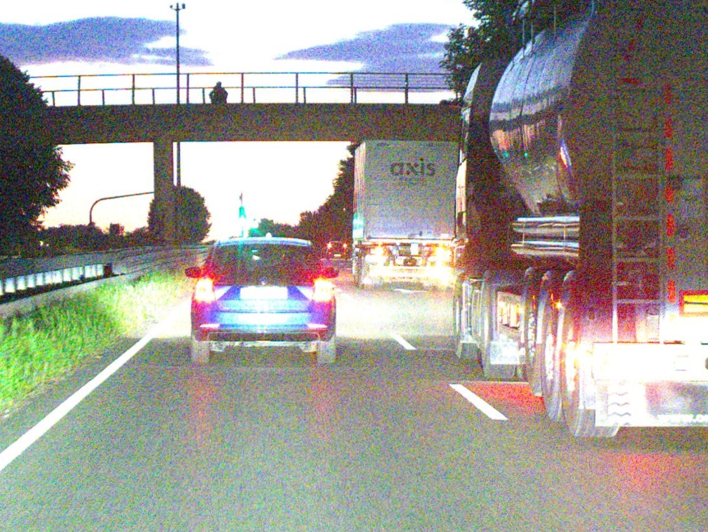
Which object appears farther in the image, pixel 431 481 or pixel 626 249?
pixel 626 249

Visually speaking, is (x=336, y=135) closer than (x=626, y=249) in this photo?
No

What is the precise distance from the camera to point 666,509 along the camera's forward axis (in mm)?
12267

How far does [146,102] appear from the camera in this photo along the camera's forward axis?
7331 cm

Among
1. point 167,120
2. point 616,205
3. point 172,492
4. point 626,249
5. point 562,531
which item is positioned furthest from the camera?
point 167,120

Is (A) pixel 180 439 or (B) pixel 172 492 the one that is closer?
(B) pixel 172 492

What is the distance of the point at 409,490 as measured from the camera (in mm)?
12829

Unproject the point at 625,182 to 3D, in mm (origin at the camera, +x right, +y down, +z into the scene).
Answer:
(2050, -622, 16808)

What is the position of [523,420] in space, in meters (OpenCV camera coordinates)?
(1.35, 1.22, 17.68)

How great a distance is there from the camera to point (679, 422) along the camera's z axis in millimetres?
15160

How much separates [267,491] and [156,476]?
1.03 m

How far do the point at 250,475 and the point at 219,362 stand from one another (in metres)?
11.1

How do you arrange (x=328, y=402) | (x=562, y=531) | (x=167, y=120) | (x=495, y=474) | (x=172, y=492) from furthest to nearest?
(x=167, y=120) → (x=328, y=402) → (x=495, y=474) → (x=172, y=492) → (x=562, y=531)

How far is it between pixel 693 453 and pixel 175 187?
6016 cm

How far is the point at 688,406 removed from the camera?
1531 cm

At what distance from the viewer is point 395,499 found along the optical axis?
40.8 feet

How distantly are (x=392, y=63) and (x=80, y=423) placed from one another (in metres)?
56.8

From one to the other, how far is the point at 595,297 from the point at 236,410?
11.7ft

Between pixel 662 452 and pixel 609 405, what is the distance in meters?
0.48

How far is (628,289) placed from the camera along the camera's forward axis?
1554 centimetres

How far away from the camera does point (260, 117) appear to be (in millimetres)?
74136

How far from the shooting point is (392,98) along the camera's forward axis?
7301cm

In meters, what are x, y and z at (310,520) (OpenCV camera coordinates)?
(-0.22, 1.30, 11.42)
